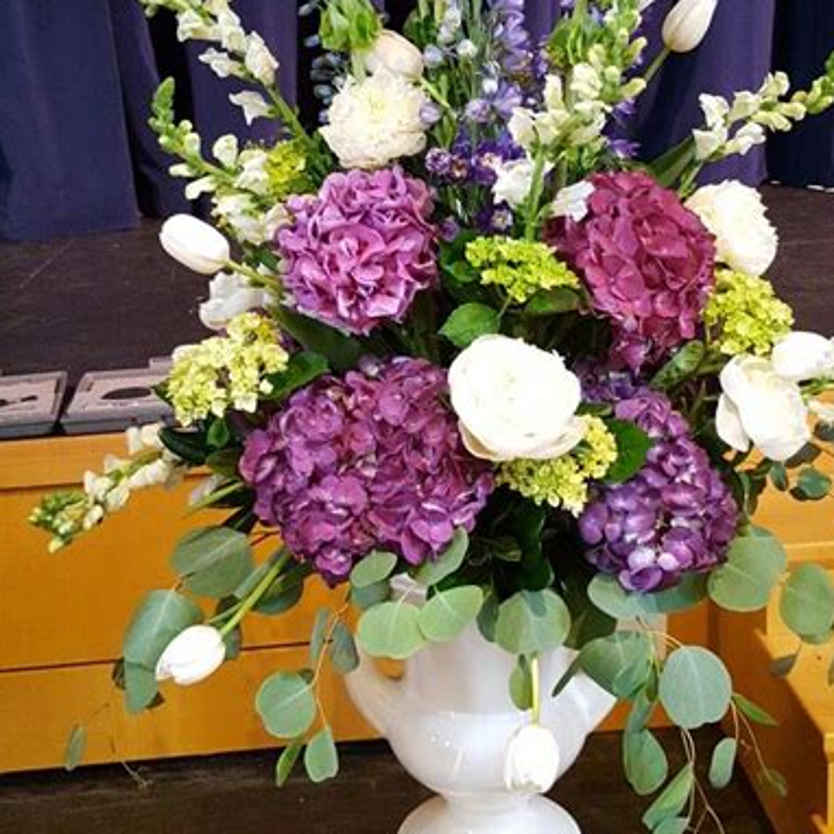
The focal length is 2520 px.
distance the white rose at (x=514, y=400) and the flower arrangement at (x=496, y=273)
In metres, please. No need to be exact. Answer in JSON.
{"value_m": 0.1}
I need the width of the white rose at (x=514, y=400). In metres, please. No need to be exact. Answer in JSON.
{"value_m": 0.1}
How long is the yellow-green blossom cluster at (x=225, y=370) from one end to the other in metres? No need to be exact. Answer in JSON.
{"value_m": 0.1}
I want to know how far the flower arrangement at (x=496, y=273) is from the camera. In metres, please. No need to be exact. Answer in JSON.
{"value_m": 1.8}
